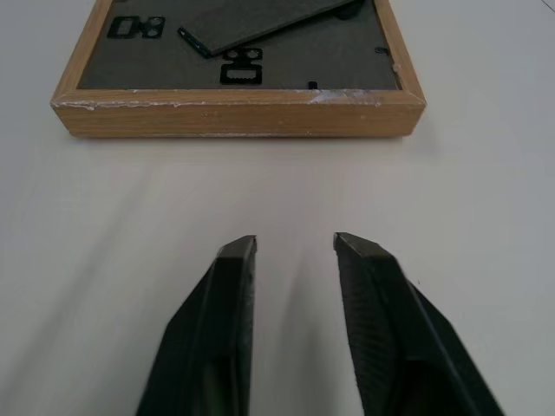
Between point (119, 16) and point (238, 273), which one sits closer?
point (238, 273)

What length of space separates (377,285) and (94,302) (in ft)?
0.343

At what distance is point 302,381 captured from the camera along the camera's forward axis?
11.0cm

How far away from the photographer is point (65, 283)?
12.7 cm

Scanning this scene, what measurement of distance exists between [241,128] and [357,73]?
6.1cm

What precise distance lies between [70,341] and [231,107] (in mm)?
109

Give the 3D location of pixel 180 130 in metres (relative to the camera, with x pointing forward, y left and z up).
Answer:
(0.158, 0.043, 0.036)

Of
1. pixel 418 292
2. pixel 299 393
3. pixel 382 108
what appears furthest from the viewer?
pixel 382 108

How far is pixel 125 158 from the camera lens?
0.161 meters

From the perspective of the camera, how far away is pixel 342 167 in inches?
6.51

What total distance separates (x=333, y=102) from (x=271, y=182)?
0.147ft

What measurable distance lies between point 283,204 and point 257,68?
0.220ft

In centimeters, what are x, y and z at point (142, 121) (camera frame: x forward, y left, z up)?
(15.4, 5.9, 3.9)

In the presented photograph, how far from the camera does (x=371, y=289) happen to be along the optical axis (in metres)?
0.069

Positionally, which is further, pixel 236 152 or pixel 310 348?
pixel 236 152

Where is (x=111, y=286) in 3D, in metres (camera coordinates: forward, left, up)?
(0.127, 0.060, -0.029)

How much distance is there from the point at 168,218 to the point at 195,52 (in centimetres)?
8.5

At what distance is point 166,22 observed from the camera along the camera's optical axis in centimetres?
18.0

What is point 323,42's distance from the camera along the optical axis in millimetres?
175

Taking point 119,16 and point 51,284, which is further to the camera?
point 119,16

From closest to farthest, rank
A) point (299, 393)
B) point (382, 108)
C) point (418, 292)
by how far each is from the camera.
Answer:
point (418, 292) → point (299, 393) → point (382, 108)

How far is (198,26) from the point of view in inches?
6.85

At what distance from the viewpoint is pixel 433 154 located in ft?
0.560
